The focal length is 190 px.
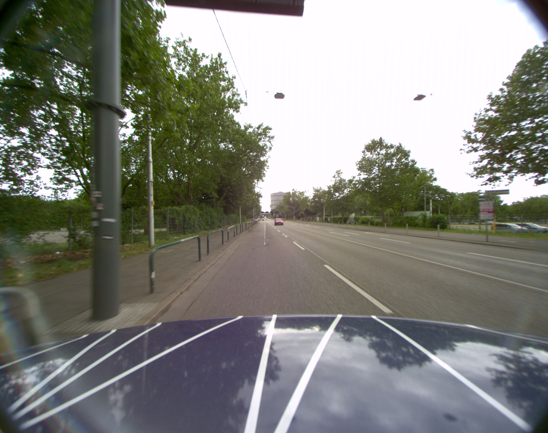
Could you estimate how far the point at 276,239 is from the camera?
14.4 meters

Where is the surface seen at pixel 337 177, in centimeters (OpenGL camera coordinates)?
(1294, 847, -3965)

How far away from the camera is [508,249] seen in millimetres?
9821

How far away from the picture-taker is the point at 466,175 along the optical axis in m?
13.2

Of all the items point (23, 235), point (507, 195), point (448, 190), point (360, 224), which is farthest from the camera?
point (448, 190)

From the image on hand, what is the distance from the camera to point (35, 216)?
24.3 feet

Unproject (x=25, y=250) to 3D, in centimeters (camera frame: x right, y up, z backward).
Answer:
(-933, -117, -718)

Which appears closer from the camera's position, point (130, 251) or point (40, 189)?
point (130, 251)

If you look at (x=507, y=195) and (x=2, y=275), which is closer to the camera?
(x=2, y=275)

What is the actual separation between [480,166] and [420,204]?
32500 mm

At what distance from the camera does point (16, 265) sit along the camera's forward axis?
6.56 m

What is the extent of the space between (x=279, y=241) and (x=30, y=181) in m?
19.4

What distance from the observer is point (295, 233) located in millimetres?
19050

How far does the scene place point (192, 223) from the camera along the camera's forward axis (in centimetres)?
1661

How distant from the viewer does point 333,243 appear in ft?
38.2

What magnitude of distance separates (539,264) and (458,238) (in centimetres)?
857

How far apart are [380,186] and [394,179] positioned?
98.0 inches

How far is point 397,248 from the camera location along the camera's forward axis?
32.7ft

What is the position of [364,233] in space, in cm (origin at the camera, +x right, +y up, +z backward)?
(934, -152, -2013)

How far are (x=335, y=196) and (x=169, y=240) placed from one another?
108ft

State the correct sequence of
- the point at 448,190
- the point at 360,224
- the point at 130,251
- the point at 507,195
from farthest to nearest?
the point at 448,190
the point at 360,224
the point at 507,195
the point at 130,251

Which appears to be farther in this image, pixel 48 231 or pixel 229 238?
pixel 229 238

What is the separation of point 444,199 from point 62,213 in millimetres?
53623
